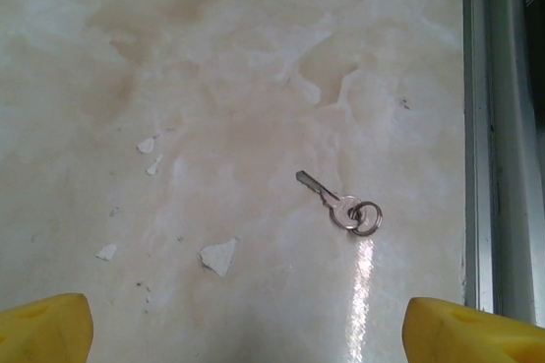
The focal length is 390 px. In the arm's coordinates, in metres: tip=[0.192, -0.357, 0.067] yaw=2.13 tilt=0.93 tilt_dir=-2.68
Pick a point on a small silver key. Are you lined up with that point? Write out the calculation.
Small silver key: pixel (334, 204)
Going straight down, the gripper lands at: (229, 334)
Error right in the image ≈ 0.044 m
Error up in the image ≈ 0.053 m
Image right, in the arm's axes = (cos(yaw), sin(yaw)) = (cos(2.13), sin(2.13)) = (-0.531, 0.848)
Image up, in the arm's axes = (-sin(yaw), cos(yaw)) = (-0.848, -0.531)
Move = error right × image right + error up × image up = 0.044 × (-0.531, 0.848) + 0.053 × (-0.848, -0.531) = (-0.068, 0.009) m
Target = tip + move = (0.192, -0.357) + (-0.068, 0.009) = (0.124, -0.348) m
Distance to move = √((-0.068)² + 0.009²) = 0.069 m
Lined up (within 0.02 m)? 0.069 ≥ 0.02, so no
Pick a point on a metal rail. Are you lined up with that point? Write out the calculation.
Metal rail: pixel (497, 133)
Going straight down, the gripper lands at: (229, 334)
Error right in the image ≈ 0.133 m
Error up in the image ≈ 0.096 m
Image right, in the arm's axes = (cos(yaw), sin(yaw)) = (cos(2.13), sin(2.13)) = (-0.531, 0.848)
Image up, in the arm's axes = (-sin(yaw), cos(yaw)) = (-0.848, -0.531)
Move = error right × image right + error up × image up = 0.133 × (-0.531, 0.848) + 0.096 × (-0.848, -0.531) = (-0.152, 0.062) m
Target = tip + move = (0.192, -0.357) + (-0.152, 0.062) = (0.040, -0.295) m
Distance to move = √((-0.152)² + 0.062²) = 0.164 m
Lined up (within 0.02 m)? 0.164 ≥ 0.02, so no
